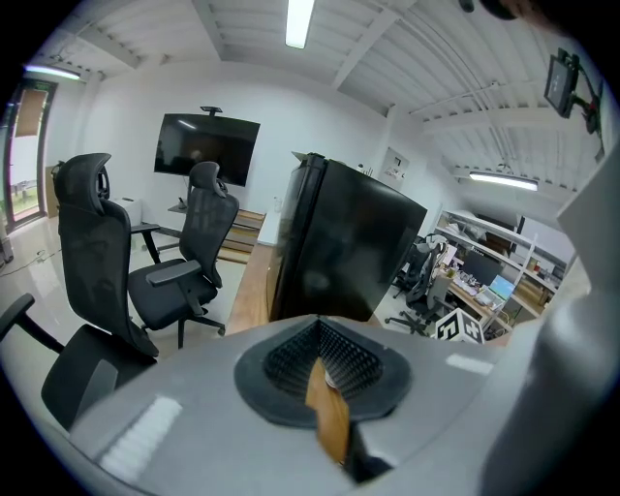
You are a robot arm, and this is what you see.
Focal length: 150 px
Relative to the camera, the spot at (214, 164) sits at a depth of 64 cm.
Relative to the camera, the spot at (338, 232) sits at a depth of 34 cm.
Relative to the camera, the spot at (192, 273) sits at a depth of 52 cm.
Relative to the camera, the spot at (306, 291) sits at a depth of 39 cm.
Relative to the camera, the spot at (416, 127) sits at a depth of 170 cm.
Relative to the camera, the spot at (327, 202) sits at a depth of 30 cm.
